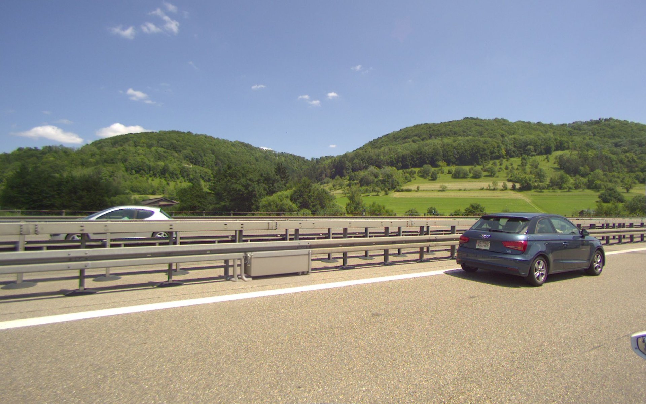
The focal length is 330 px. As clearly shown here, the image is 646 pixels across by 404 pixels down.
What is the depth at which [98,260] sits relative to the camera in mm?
5379

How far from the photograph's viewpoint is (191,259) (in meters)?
6.10

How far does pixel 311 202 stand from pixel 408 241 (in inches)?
2356

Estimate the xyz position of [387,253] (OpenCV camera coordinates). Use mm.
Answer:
(2023, 1529, 10766)

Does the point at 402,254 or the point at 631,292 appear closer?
the point at 631,292

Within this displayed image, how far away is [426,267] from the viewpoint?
25.8 feet

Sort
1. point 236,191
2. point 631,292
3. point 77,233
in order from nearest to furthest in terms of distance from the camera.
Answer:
point 77,233 → point 631,292 → point 236,191

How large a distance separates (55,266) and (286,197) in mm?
60480

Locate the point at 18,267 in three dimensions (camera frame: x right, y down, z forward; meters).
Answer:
(-4.50, 0.89, 4.86)

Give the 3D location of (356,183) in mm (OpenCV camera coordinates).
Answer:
(7154, -4610, 76716)

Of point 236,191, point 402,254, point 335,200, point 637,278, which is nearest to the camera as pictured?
point 637,278

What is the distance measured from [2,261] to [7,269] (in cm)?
16

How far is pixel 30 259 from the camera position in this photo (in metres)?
5.02

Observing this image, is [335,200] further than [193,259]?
Yes

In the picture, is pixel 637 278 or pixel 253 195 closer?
pixel 637 278

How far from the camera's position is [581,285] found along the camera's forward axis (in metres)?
6.44

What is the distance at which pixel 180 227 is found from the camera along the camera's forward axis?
6228 mm

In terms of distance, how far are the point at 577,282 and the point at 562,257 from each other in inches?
26.1

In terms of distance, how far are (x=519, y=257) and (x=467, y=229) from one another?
1.03 meters

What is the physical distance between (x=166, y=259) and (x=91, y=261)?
1084 millimetres

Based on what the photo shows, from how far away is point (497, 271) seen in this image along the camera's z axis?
6.12 metres

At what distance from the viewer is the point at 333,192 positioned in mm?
78885

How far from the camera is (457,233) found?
22.3 ft
